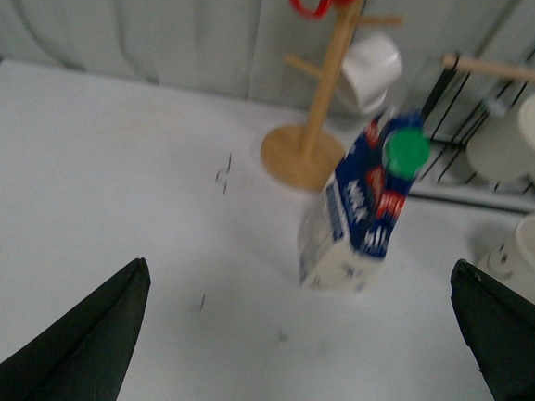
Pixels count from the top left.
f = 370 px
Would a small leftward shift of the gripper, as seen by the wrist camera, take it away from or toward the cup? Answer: away from
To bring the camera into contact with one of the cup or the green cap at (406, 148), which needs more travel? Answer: the cup
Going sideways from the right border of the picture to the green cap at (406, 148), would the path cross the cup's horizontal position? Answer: yes
